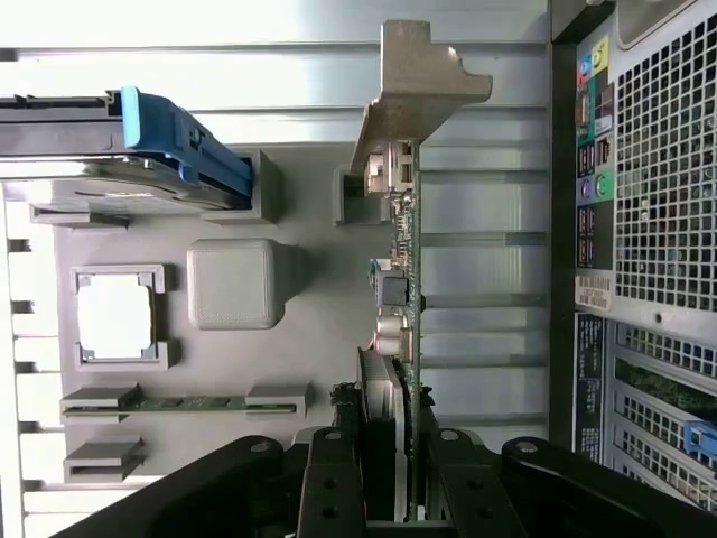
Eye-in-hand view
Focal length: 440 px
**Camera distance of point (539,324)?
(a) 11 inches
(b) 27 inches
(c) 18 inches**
a

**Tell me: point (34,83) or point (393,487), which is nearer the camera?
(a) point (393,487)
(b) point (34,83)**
a

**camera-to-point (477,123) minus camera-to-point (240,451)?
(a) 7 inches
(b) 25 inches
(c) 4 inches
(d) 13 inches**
a

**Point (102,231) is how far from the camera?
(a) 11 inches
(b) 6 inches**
a

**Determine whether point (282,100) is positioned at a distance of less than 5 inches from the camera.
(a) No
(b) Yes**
a

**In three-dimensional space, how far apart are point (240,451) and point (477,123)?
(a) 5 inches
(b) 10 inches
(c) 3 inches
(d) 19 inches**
b

